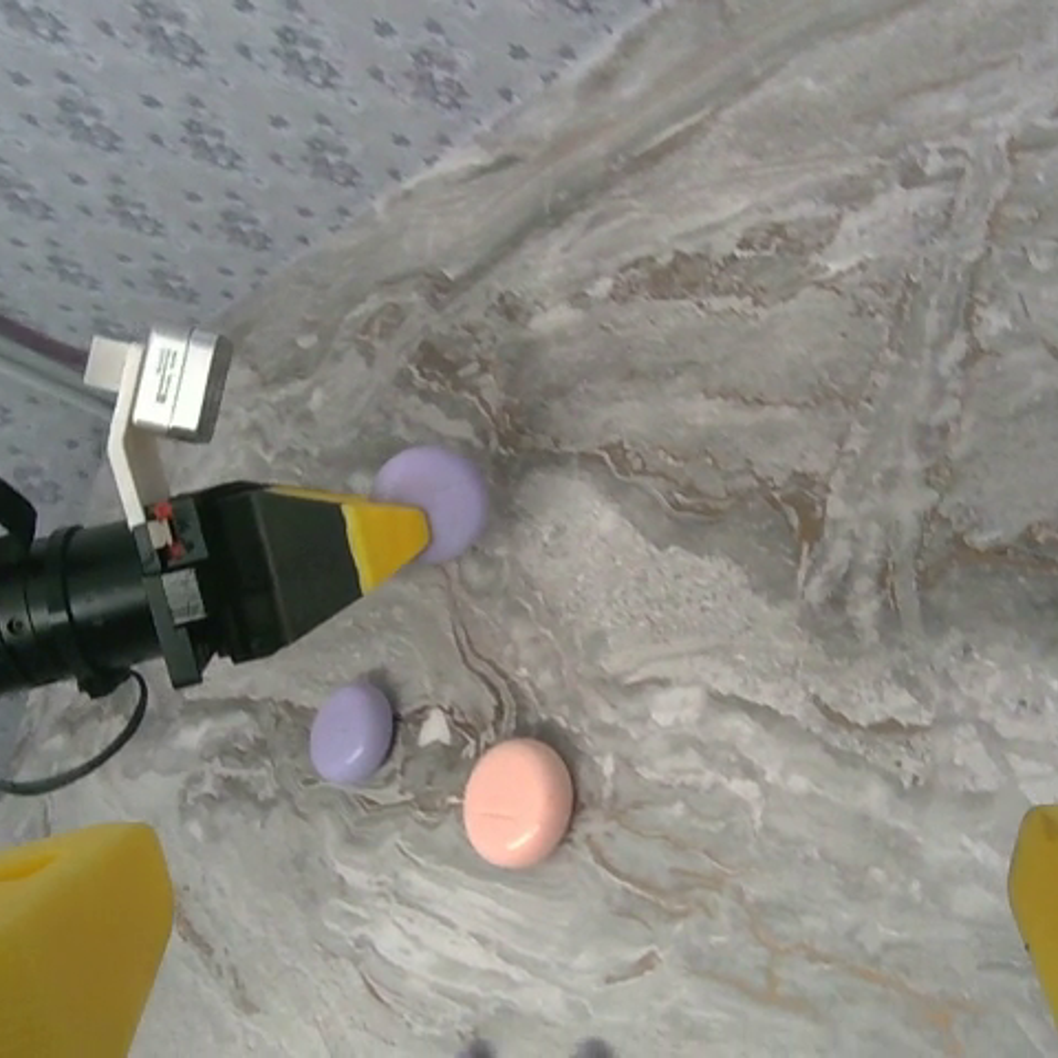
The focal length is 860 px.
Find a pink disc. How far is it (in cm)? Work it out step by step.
Position in the image: (521, 783)
Opposite edges: (517, 739), (517, 867)
Size in the image = 867 − 739 = 128 px
True size ≈ 4.8 cm
Distance from the camera = focal length × true size ÷ size in the image = 860 × 4.8 ÷ 128 = 32.2 cm
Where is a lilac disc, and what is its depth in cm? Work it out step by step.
Position in the image: (433, 479)
Opposite edges: (403, 452), (471, 545)
Size in the image = √((471 − 403)² + (545 − 452)²) = 115 px
True size ≈ 4.7 cm
Distance from the camera = focal length × true size ÷ size in the image = 860 × 4.7 ÷ 115 = 35.1 cm
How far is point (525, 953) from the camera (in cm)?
32.7
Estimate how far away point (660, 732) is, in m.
0.324
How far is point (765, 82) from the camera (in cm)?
41.7
